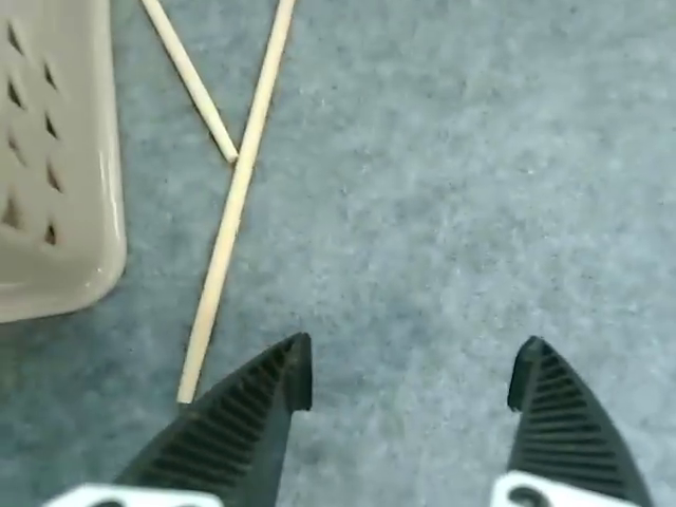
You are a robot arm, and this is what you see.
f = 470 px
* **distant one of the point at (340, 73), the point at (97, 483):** the point at (340, 73)
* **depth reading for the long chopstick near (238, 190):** 0.176 m
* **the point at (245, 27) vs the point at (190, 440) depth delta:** 0.113 m
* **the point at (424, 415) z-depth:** 0.150 m
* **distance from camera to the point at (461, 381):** 0.153 m
